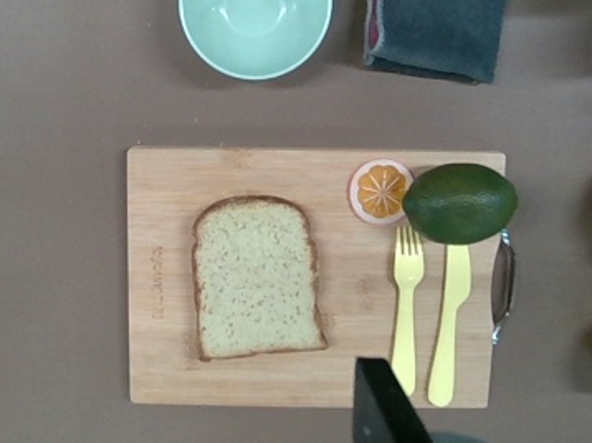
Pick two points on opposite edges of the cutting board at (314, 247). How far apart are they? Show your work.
Actual size: about 23.8 cm
Endpoints: (312, 405), (316, 148)
Apparent size = sqrt((316 - 312)^2 + (405 - 148)^2) = 257 px
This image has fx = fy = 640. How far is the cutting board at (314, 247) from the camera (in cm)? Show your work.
Distance = focal length * actual size / apparent size = 640 * 23.8 / 257 = 59.3 cm
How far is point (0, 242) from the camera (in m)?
0.589
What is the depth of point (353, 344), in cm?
57.9
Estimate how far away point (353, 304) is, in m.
0.574
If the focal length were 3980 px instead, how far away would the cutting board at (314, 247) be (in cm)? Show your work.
Distance = focal length * actual size / apparent size = 3980 * 23.8 / 257 = 368.6 cm
